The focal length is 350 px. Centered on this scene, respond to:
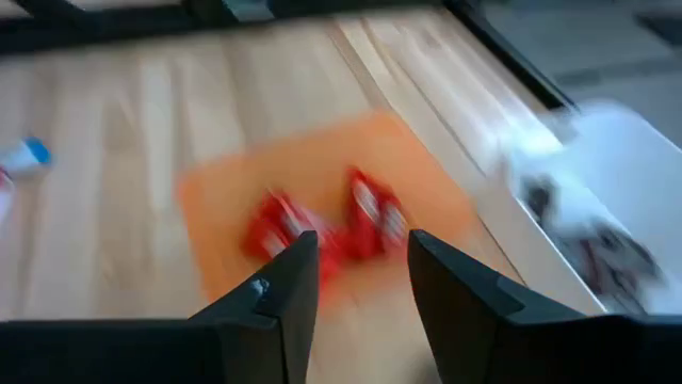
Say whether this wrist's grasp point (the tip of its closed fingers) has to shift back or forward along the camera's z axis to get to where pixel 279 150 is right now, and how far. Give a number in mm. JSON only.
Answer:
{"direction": "forward", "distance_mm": 158}

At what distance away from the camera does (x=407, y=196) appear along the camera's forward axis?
0.30 metres

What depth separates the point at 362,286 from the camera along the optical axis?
26.5 cm

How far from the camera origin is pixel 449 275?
0.259 ft

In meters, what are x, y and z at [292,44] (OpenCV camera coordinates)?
(-0.062, -0.193, 0.460)

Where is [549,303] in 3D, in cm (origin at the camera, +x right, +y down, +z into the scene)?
(3.9, 2.1, 6.4)

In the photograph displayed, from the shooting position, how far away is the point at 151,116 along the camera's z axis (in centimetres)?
36.4

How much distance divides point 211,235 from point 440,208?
0.601 feet

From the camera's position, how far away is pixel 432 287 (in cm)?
8.8

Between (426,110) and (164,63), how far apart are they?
32.0 cm

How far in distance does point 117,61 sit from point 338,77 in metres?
0.27

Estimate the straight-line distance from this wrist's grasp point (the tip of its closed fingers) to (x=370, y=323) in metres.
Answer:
0.16

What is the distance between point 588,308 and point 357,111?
0.899 feet

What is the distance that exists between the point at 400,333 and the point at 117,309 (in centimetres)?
20.4

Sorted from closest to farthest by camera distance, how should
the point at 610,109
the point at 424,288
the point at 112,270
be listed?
the point at 424,288
the point at 112,270
the point at 610,109

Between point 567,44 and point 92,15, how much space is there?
2.51 meters

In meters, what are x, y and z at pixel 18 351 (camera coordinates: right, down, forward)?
(-0.031, 0.016, 0.034)

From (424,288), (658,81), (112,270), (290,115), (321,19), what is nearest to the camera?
(424,288)

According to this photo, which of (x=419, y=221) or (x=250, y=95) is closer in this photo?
(x=419, y=221)

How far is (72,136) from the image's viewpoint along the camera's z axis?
340 millimetres

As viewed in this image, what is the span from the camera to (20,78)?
0.39m

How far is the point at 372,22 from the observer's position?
1.662ft

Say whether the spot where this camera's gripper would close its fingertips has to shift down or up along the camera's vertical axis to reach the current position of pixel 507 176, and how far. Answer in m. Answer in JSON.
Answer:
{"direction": "up", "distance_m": 0.028}

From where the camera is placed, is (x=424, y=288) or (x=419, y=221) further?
(x=419, y=221)

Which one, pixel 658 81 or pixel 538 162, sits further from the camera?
pixel 658 81

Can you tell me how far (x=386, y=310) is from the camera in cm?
25.8

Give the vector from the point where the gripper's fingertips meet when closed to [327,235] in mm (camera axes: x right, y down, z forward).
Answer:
(-20, 18, 165)
